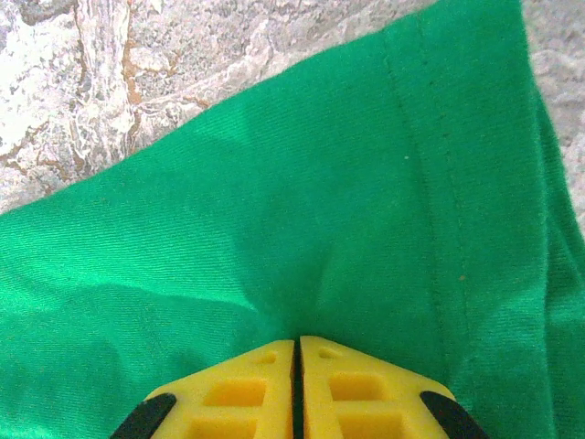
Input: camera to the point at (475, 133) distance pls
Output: 7.5 cm
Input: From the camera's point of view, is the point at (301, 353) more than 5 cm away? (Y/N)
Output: Y
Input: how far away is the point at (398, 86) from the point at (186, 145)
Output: 5.8 cm
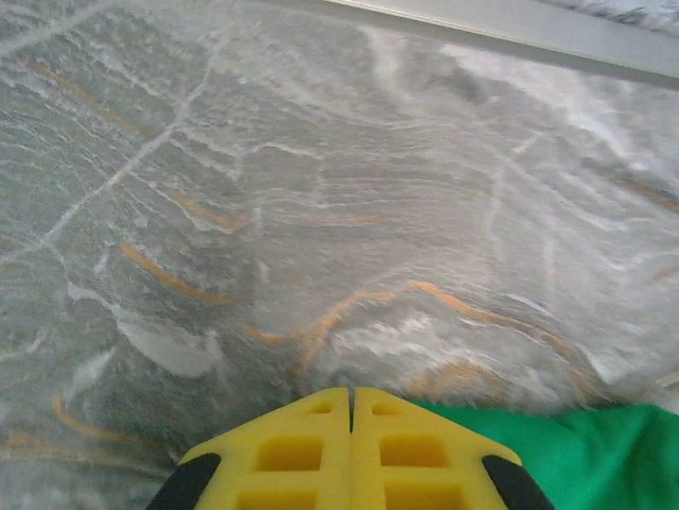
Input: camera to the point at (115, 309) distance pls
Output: 10.9 cm
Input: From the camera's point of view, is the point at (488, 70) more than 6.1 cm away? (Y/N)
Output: Y
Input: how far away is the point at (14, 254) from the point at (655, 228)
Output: 22.7 cm
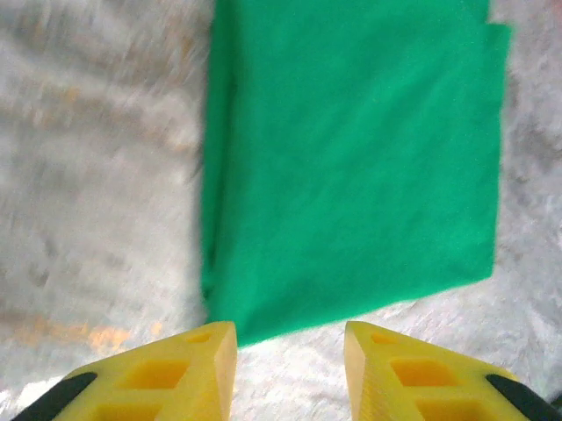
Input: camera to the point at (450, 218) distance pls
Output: 25.1 cm
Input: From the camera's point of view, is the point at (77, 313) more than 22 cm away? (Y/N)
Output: N
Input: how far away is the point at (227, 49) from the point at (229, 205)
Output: 6.7 cm
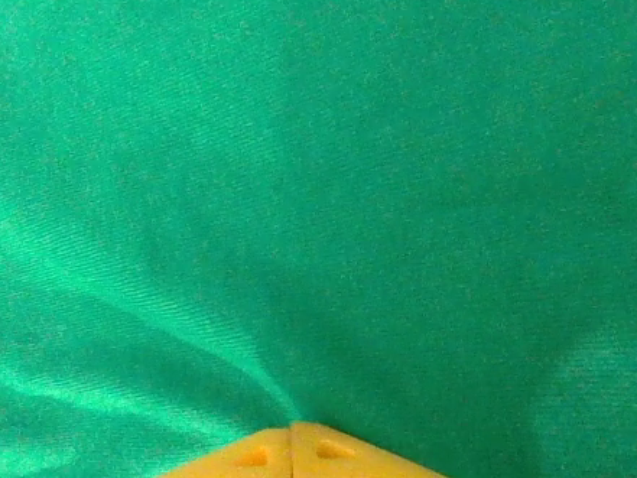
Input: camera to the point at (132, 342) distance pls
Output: 11.2 cm
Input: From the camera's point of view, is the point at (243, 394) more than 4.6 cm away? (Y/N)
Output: Y
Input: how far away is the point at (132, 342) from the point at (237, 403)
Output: 2.6 cm
